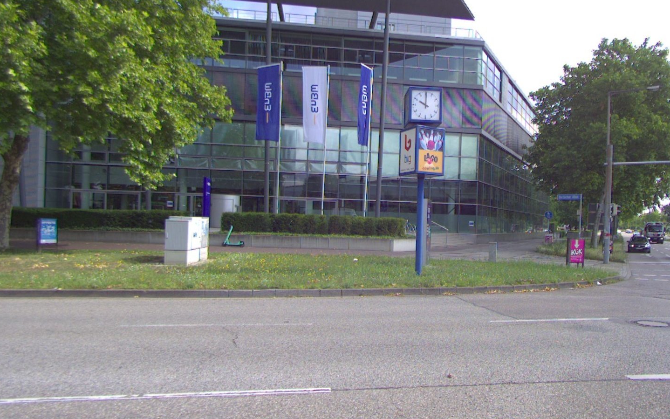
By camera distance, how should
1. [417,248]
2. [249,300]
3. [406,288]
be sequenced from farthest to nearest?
[417,248]
[406,288]
[249,300]

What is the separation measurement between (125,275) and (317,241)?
41.9 ft

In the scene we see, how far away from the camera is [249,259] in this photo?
20.4 meters

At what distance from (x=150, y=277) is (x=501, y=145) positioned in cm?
3842

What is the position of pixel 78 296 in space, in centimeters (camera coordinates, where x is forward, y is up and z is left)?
(1085, -190, 578)

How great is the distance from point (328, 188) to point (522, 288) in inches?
1054

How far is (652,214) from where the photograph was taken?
190 feet

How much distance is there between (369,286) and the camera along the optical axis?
11766 millimetres

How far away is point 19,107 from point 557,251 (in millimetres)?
32313

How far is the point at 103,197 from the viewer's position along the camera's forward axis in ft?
125

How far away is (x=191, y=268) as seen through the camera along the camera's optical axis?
17.5 meters

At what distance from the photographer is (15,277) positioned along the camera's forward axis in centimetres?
1326

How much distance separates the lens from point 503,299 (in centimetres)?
1223

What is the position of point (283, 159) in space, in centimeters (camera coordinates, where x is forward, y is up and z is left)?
(3246, 335, 352)

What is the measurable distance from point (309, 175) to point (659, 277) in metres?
26.1

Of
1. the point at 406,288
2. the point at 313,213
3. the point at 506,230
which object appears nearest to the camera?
the point at 406,288

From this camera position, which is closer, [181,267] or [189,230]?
[181,267]

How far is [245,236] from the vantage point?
2628 centimetres

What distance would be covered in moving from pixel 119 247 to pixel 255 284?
15.4 metres

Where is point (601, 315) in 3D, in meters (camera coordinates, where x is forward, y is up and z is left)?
(9.61, -2.24, -5.85)

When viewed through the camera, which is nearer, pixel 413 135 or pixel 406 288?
pixel 406 288

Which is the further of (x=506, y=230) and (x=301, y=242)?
(x=506, y=230)

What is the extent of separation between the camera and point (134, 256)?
21.0m
